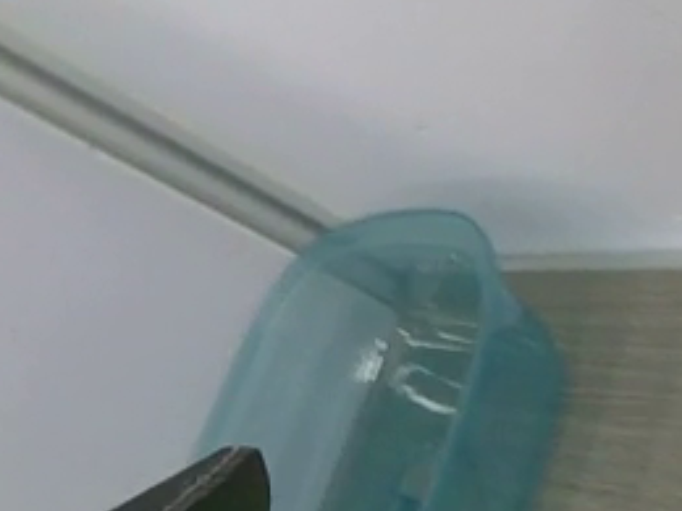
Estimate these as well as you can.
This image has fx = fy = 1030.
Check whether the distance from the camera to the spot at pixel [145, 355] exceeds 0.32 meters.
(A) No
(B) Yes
B
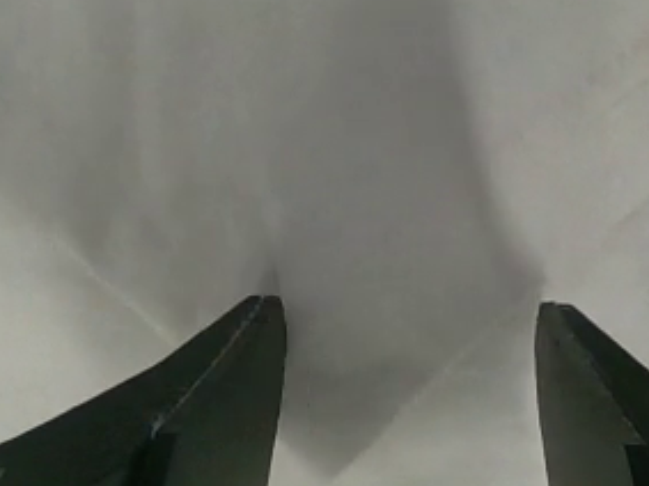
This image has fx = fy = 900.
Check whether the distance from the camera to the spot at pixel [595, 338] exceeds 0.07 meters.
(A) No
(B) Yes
B
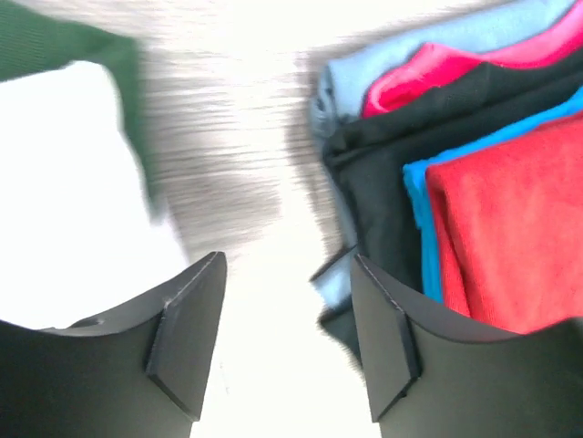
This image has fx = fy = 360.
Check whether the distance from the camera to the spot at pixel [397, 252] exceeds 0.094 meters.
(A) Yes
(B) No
A
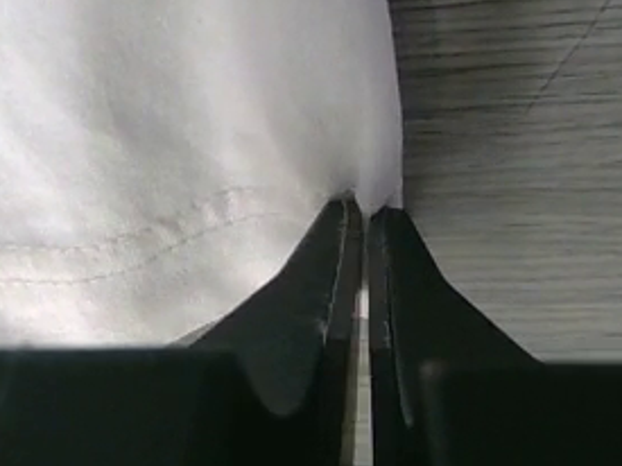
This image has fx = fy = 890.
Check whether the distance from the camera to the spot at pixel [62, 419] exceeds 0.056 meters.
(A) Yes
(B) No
B
